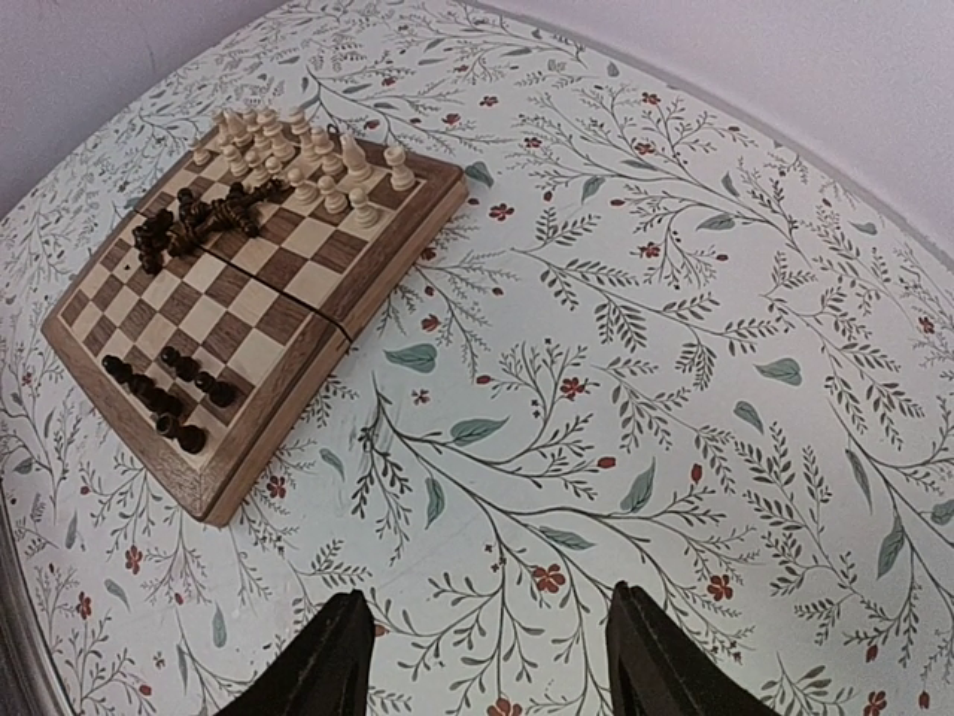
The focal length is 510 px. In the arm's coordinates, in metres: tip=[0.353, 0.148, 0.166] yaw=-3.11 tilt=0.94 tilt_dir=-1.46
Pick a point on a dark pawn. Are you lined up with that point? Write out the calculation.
Dark pawn: at (190, 436)
Where the gripper would land if it went straight down: (518, 608)
Gap right in the picture ≈ -0.182 m
Gap up in the picture ≈ 0.086 m
Picture right, in the arm's axes = (cos(yaw), sin(yaw)) = (cos(-3.11), sin(-3.11)) = (-1.000, -0.032)
Picture up, in the arm's axes = (-sin(yaw), cos(yaw)) = (0.032, -1.000)
Move = gap right × picture right + gap up × picture up = -0.182 × (-1.000, -0.032) + 0.086 × (0.032, -1.000) = (0.185, -0.080) m
New position = tip + move = (0.353, 0.148) + (0.185, -0.080) = (0.538, 0.068) m
Length of the move = √(0.185² + (-0.080)²) = 0.202 m
Lined up (within 0.02 m)? 0.202 ≥ 0.02, so no
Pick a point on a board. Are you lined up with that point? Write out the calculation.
Board: at (266, 309)
Where the gripper would land if it went straight down: (518, 608)
Gap right in the picture ≈ -0.152 m
Gap up in the picture ≈ 0.175 m
Picture right, in the arm's axes = (cos(yaw), sin(yaw)) = (cos(-3.11), sin(-3.11)) = (-1.000, -0.032)
Picture up, in the arm's axes = (-sin(yaw), cos(yaw)) = (0.032, -1.000)
Move = gap right × picture right + gap up × picture up = -0.152 × (-1.000, -0.032) + 0.175 × (0.032, -1.000) = (0.158, -0.170) m
New position = tip + move = (0.353, 0.148) + (0.158, -0.170) = (0.511, -0.022) m
Length of the move = √(0.158² + (-0.170)²) = 0.232 m
Lined up (within 0.02 m)? 0.232 ≥ 0.02, so no
